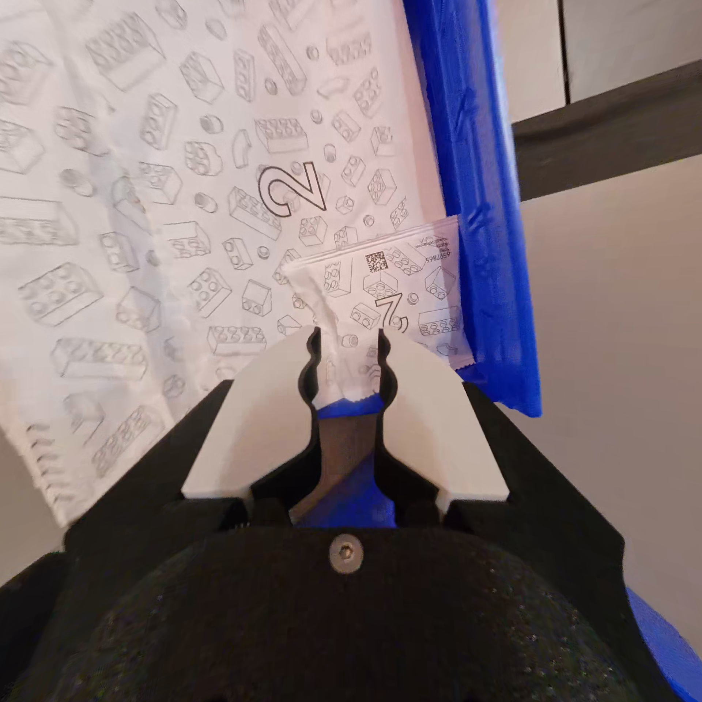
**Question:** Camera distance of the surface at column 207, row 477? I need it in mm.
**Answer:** 65

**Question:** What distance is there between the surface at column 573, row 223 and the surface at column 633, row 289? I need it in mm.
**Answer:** 58

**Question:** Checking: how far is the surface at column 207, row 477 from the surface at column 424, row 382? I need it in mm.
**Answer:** 64

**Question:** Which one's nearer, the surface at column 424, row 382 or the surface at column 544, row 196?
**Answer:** surface at column 424, row 382

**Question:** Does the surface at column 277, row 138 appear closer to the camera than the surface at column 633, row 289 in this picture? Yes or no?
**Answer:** Yes.

